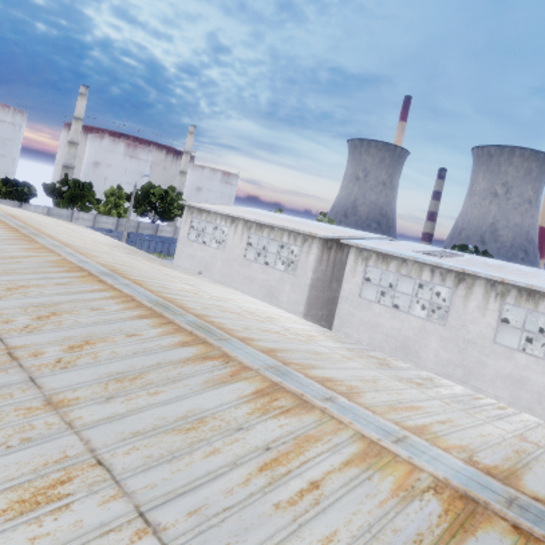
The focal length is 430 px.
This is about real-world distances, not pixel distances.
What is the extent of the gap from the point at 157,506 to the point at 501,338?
119 ft

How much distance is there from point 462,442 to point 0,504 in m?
6.25

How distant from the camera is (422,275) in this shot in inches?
905

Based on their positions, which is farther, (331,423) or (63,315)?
(63,315)

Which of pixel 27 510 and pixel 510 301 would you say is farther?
pixel 510 301

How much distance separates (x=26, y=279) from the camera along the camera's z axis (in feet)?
39.5

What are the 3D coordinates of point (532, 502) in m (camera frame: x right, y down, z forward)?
(3.30, 2.89, 5.41)

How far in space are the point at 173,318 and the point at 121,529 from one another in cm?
613

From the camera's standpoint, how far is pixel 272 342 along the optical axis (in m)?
10.6

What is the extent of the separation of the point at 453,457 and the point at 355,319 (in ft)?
65.2

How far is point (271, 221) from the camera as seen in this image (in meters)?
32.0

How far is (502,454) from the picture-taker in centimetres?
701

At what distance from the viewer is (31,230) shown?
1902cm

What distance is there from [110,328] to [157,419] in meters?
3.60

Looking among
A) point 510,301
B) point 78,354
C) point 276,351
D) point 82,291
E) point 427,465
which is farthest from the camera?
point 510,301

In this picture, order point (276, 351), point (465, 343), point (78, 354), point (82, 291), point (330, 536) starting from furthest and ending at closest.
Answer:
point (465, 343), point (82, 291), point (276, 351), point (78, 354), point (330, 536)

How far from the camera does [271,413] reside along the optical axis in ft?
22.2

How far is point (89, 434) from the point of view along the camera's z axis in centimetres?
585

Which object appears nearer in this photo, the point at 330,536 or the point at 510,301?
the point at 330,536

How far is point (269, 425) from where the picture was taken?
21.1ft

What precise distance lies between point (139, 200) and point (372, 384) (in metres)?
65.5

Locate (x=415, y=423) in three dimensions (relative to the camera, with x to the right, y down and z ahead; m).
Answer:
(2.46, 2.54, 7.32)

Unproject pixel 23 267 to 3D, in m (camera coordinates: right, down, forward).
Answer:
(-7.15, -0.21, 13.16)
